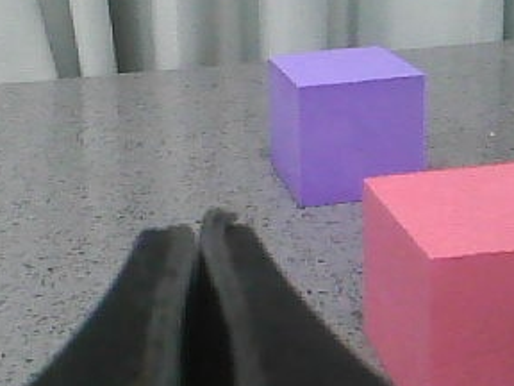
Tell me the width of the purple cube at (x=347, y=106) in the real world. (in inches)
roughly 3.0 in
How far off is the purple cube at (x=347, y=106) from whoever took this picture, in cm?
40.0 cm from the camera.
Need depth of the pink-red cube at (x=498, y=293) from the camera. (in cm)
Around 24.1 cm.
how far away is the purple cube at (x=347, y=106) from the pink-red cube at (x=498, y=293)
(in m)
Somewhere around 0.166 m.
